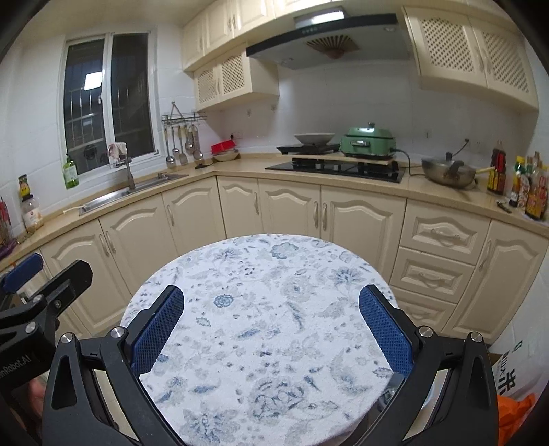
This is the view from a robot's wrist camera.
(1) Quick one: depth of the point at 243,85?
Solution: Approx. 123.8 cm.
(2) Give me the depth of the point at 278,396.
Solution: Approx. 20.0 cm.
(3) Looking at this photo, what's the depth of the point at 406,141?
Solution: Approx. 98.5 cm.
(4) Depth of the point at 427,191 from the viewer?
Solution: Approx. 62.3 cm.
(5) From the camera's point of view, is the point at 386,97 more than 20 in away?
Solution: Yes.
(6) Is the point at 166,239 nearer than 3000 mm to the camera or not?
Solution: Yes.
